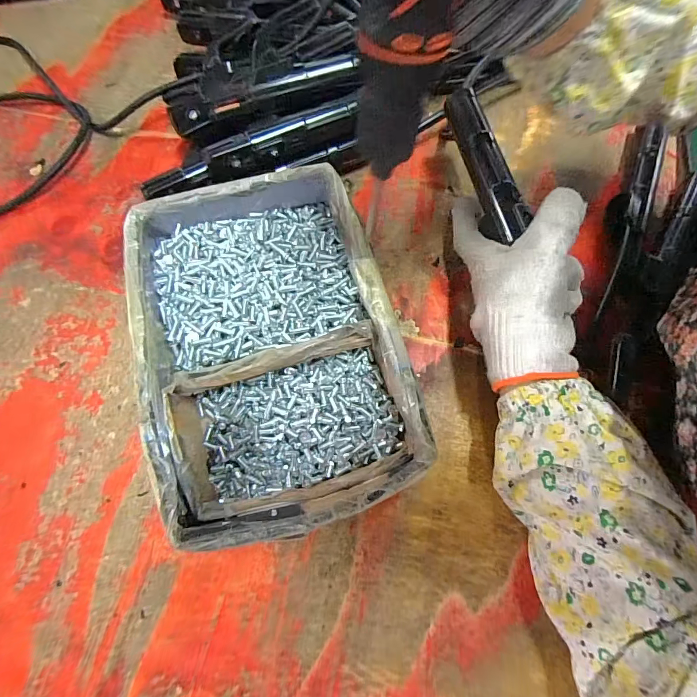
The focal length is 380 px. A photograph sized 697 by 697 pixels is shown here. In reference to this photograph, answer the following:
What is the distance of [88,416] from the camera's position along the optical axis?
0.297 meters

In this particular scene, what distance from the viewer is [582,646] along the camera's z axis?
0.199 metres

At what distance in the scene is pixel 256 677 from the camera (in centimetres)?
24.2

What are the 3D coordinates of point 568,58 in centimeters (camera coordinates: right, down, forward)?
(10.8, -14.3, 18.6)

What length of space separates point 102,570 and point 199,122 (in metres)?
0.379

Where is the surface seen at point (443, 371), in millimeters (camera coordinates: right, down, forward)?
(79, 19, 314)

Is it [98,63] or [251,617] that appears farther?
[98,63]

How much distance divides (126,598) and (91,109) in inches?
18.70

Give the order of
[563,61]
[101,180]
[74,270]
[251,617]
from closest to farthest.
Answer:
1. [563,61]
2. [251,617]
3. [74,270]
4. [101,180]

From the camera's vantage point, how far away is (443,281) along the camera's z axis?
0.343 m

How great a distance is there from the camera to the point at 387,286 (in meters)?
0.340

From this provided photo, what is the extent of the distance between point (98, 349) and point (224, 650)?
0.800 ft

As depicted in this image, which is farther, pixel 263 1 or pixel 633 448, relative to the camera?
pixel 263 1

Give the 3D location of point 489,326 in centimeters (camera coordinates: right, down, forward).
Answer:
(9.6, -1.5, 25.9)

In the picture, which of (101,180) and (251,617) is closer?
(251,617)

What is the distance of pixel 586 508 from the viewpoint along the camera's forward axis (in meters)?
0.215

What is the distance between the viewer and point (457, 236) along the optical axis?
322 mm

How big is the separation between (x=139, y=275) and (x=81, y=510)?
0.575 feet

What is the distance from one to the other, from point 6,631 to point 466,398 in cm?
35.7

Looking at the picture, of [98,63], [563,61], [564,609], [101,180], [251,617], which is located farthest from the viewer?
[98,63]

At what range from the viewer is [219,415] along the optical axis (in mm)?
272

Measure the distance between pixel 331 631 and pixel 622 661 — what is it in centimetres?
16.4

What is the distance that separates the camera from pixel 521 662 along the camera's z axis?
24.3cm
